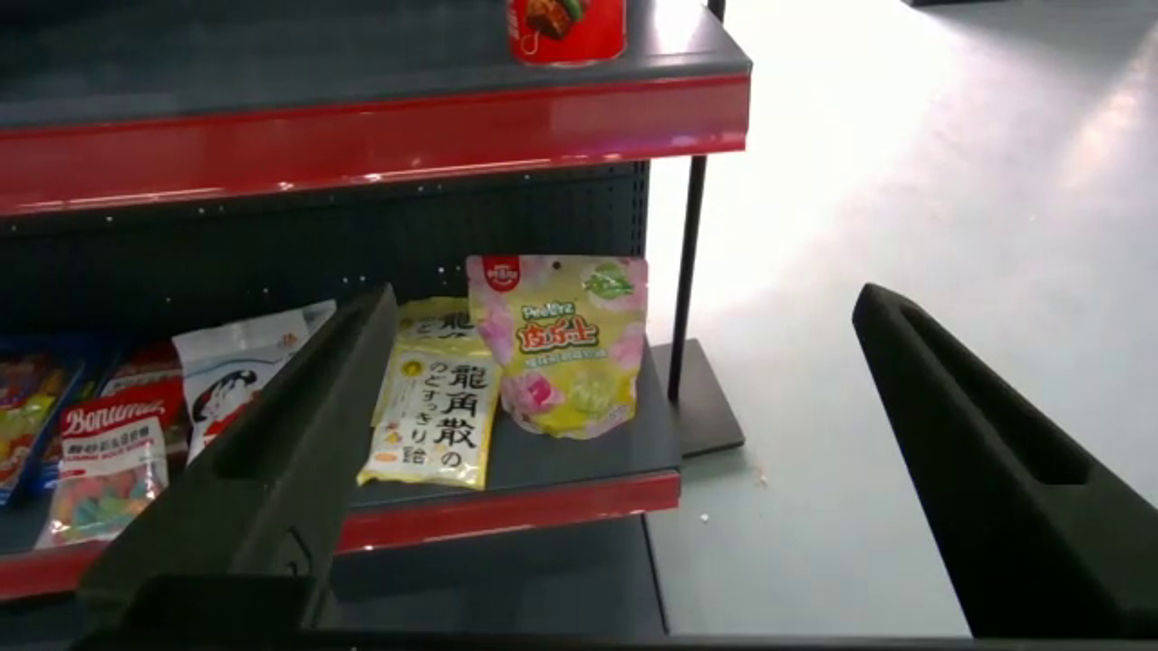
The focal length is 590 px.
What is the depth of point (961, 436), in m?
0.090
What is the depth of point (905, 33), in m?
2.441
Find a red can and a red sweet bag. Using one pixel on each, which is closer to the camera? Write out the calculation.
Red can: at (569, 33), depth ~ 30.2 cm
Red sweet bag: at (114, 476), depth ~ 61.3 cm
Compare the depths: 30.2 < 61.3
Answer: red can
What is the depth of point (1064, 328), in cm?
145.7
